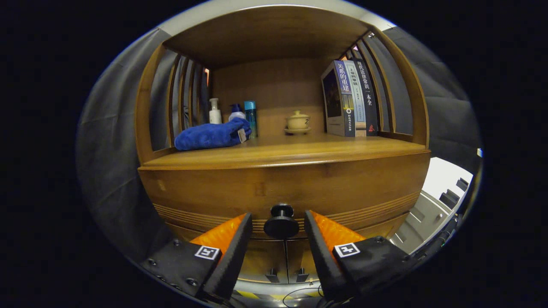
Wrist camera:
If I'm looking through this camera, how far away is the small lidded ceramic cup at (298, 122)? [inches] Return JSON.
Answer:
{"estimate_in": 19.9}
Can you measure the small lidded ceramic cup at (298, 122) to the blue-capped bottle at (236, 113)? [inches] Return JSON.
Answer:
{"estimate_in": 10.2}
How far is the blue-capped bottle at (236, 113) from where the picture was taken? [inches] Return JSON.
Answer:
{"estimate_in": 21.5}
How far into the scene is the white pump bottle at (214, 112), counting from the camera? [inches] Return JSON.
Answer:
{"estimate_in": 21.8}
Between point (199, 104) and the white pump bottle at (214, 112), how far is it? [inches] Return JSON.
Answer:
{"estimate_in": 3.4}
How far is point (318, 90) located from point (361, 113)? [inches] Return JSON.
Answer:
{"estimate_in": 11.4}
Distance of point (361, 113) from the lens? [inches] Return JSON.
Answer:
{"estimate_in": 13.3}
